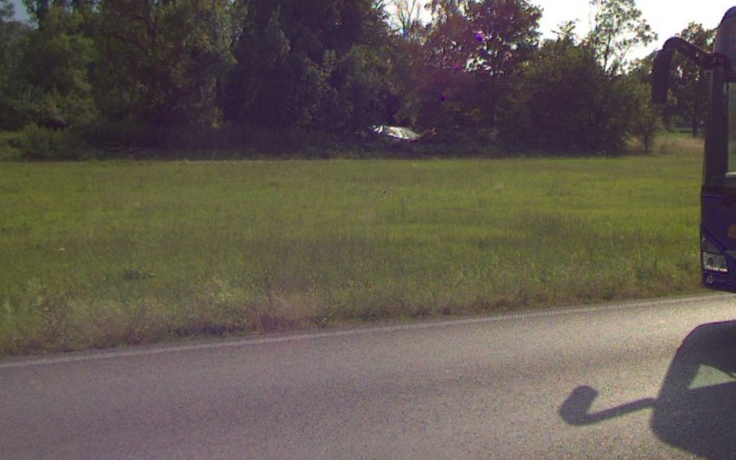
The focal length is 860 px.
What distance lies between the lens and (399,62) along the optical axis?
6437 cm

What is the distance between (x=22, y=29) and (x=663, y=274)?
42.4 meters

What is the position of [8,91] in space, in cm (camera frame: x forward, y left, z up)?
(4421, 1841, 686)

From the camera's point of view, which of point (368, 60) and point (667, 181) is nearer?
point (667, 181)

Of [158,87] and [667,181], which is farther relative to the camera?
[158,87]

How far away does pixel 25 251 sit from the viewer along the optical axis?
1169cm

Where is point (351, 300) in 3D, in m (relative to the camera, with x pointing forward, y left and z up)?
(8.58, 0.16, -0.66)

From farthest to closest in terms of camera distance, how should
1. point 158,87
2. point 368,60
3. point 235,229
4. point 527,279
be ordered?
point 368,60 > point 158,87 > point 235,229 > point 527,279

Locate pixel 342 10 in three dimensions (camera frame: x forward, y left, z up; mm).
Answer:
(58273, 1735, 14612)

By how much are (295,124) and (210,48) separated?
6.12 m

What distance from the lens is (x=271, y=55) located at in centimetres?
4922

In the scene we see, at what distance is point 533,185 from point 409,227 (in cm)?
1401

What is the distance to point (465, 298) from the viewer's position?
8752mm

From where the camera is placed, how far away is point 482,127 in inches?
2337

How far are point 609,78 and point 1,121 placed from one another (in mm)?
46061

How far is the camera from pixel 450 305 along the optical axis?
8.33 metres

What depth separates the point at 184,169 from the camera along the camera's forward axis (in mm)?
32189

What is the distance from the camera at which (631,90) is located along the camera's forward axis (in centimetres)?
6696

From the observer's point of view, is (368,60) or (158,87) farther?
(368,60)

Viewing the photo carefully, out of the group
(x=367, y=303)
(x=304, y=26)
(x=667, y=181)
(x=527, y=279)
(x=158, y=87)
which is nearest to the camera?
(x=367, y=303)

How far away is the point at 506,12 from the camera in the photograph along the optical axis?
6616 cm

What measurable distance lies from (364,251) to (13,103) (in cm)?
3608

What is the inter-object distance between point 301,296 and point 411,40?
55159mm
